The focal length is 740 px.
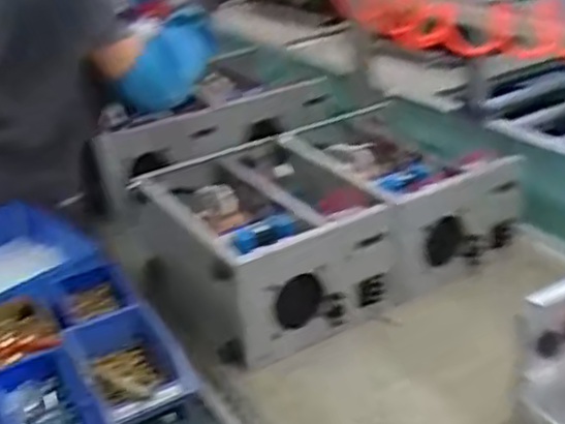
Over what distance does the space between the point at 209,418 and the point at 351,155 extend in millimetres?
569

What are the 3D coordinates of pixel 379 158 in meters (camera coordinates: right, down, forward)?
(0.171, -0.094, 1.297)

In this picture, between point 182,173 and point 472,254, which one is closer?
point 472,254

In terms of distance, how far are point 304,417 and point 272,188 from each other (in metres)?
0.40

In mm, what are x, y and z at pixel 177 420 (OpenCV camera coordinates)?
(-133, 263, 939)

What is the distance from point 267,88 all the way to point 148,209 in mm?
474

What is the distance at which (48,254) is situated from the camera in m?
1.30

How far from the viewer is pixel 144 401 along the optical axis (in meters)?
0.93

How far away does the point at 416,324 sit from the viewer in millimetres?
1089

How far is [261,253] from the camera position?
3.342ft

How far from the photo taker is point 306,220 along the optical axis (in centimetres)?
107.8

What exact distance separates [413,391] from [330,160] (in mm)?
490

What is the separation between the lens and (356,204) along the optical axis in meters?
1.11

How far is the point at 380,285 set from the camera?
1.13 m

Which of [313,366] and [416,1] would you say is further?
[416,1]

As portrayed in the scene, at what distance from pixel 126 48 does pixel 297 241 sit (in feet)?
2.00

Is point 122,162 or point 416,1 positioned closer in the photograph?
point 416,1

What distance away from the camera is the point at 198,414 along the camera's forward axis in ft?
3.10

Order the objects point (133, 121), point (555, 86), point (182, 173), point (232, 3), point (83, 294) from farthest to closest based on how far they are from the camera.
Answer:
point (232, 3), point (555, 86), point (133, 121), point (182, 173), point (83, 294)

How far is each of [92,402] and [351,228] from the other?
412mm

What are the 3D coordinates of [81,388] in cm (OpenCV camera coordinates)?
(-25.3, 22.1, 94.0)

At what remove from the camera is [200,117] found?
1.50 meters

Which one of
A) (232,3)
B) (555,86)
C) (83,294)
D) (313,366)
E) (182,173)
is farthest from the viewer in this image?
(232,3)
